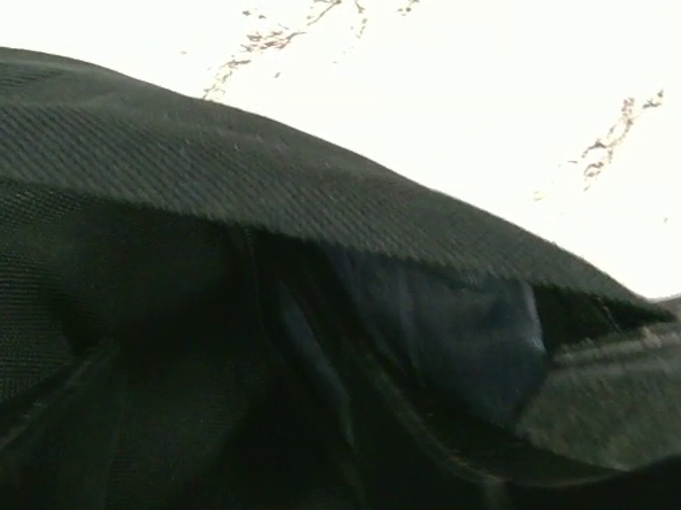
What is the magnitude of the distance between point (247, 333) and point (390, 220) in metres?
0.14

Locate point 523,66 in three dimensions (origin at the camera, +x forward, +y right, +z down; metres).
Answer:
(0.276, 0.080, -0.084)

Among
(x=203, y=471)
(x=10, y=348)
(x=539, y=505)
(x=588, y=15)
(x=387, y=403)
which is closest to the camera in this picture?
(x=539, y=505)

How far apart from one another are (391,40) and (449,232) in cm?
19.0

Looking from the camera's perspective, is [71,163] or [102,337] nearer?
[71,163]

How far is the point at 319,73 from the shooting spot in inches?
9.30

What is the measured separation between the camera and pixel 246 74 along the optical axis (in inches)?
8.82

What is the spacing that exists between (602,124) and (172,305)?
21.7 cm

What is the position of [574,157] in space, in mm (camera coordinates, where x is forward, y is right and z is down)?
(285, 106, -44)

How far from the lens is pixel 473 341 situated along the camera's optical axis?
0.10 meters

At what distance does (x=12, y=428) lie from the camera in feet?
0.26

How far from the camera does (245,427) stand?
0.21m

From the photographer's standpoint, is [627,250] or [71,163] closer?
[71,163]

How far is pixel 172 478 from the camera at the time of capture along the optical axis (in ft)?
0.67

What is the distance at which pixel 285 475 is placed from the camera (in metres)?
0.22

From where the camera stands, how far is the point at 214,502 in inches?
8.14

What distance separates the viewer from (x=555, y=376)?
0.278 feet

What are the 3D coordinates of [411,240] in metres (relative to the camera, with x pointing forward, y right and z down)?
(0.079, 0.009, -0.002)

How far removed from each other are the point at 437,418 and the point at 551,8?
0.815ft

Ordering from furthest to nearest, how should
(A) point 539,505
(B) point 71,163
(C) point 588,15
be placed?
(C) point 588,15, (B) point 71,163, (A) point 539,505

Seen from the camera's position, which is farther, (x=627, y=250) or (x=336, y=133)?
(x=627, y=250)

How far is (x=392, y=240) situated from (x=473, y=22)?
8.60 inches

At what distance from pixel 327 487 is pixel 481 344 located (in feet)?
0.47
